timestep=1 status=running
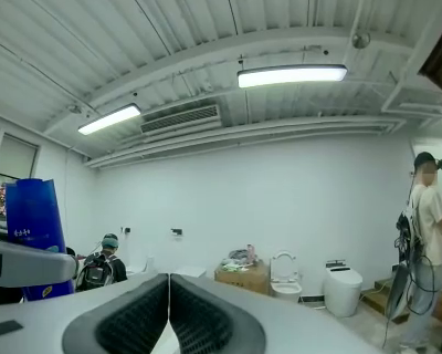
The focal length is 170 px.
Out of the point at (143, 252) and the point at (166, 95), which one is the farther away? The point at (143, 252)
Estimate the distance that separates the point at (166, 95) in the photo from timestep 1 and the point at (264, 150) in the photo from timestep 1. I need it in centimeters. Roughly 173 cm
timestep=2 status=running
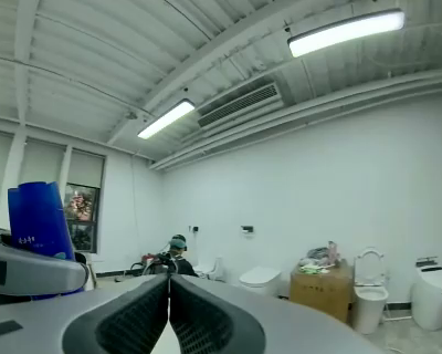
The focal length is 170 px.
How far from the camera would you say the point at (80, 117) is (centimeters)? Roughly 211 cm
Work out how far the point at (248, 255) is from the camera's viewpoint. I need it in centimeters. Roughly 249 cm
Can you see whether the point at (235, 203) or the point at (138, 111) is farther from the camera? The point at (235, 203)
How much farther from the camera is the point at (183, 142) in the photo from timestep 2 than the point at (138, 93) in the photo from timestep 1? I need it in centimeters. 144 cm
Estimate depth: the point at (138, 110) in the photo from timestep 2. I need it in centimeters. Roughly 200 cm
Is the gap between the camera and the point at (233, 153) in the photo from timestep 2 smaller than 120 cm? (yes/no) No
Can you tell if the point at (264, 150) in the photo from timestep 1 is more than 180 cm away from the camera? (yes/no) Yes
